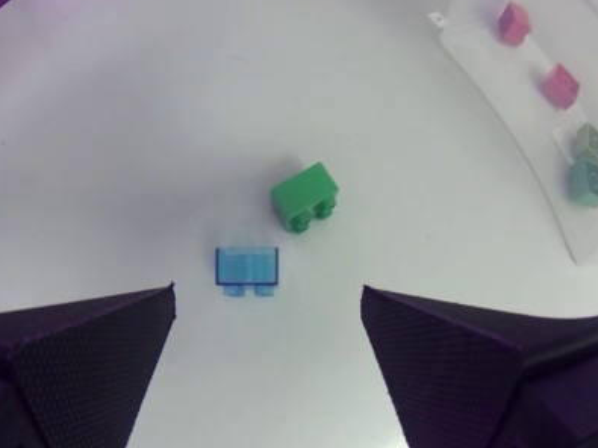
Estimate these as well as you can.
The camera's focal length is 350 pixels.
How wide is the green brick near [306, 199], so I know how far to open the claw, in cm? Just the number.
3.5

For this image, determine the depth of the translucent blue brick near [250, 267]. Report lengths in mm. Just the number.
170

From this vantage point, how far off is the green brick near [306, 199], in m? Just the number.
0.178

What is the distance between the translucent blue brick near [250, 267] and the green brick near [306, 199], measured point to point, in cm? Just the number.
4.5

